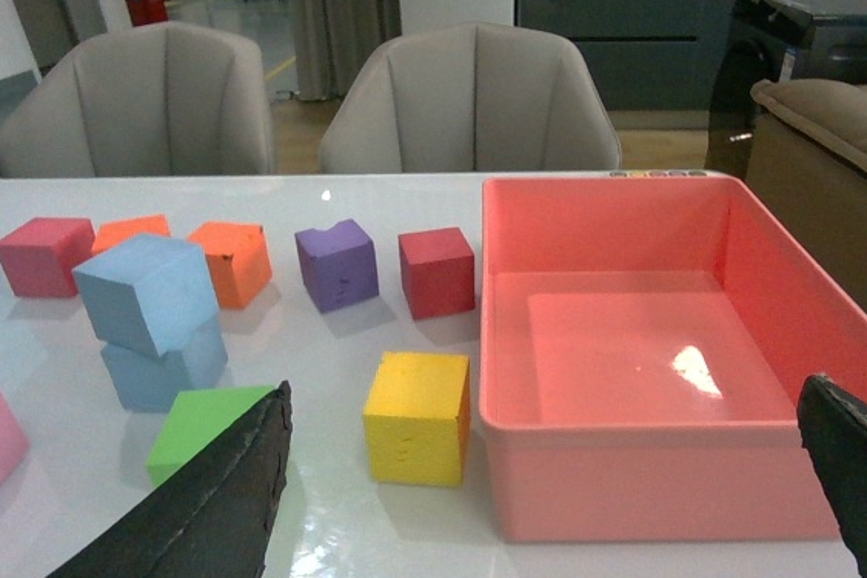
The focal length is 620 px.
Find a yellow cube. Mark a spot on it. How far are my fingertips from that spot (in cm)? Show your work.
Where the fingertips would meet: pixel (518, 398), depth ≈ 10.0 cm
Yellow cube: pixel (419, 416), depth ≈ 37.4 cm
Forward = object depth - fingertip depth = 37.4 - 10.0 = 27.4 cm
Right of the fingertips ≈ -3.9 cm
Down from the fingertips ≈ 7.3 cm
Distance = sqrt(forward^2 + right^2 + down^2) = sqrt(27.4^2 + (-3.9)^2 + 7.3^2) = 28.6 cm
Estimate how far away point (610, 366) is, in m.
0.510
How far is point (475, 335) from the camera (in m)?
0.551
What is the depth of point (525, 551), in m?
0.368
